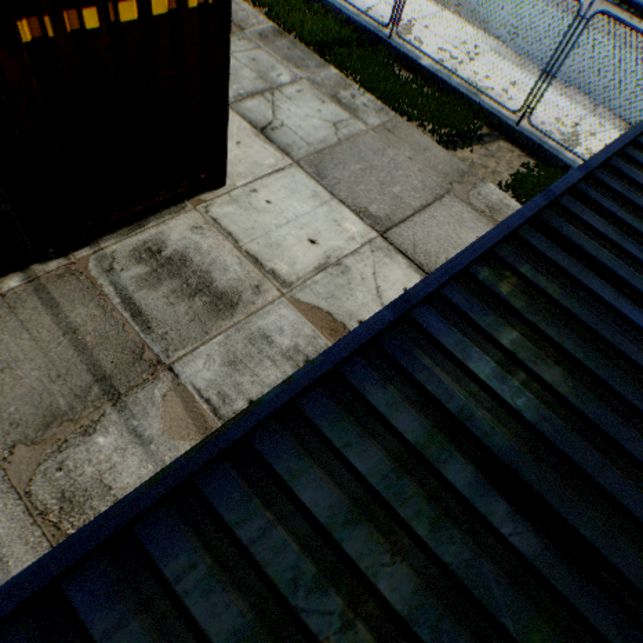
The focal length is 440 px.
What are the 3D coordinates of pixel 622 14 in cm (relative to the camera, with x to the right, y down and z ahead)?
(970, -982, 1616)

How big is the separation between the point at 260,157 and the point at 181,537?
7.22 meters

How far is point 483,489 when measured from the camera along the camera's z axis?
6.72 ft

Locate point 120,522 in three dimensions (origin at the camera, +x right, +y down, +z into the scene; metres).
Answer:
(-0.75, 0.75, 1.54)

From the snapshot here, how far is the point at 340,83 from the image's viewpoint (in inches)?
386

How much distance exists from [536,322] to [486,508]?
1.25m

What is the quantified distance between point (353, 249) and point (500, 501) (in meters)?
5.38

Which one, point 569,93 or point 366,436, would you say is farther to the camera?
point 569,93

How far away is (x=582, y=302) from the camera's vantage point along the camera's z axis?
116 inches

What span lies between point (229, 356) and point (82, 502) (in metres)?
2.29

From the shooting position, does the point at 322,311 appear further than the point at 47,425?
Yes

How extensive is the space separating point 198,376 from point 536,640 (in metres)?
4.28

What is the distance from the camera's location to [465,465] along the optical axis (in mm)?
2098

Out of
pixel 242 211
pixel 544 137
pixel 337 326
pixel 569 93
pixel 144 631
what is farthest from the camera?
pixel 569 93

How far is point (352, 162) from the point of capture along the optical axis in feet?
27.3

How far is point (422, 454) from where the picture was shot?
2.09 meters

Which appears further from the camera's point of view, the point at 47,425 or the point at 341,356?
the point at 47,425

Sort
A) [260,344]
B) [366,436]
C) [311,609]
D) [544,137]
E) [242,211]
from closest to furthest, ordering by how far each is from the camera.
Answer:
[311,609]
[366,436]
[260,344]
[242,211]
[544,137]

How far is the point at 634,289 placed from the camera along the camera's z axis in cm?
313

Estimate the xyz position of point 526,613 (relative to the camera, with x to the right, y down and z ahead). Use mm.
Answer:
(846, 1210, 1764)

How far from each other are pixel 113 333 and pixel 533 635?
5.10m

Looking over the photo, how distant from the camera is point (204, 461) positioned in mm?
1738

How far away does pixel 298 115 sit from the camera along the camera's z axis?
884 centimetres
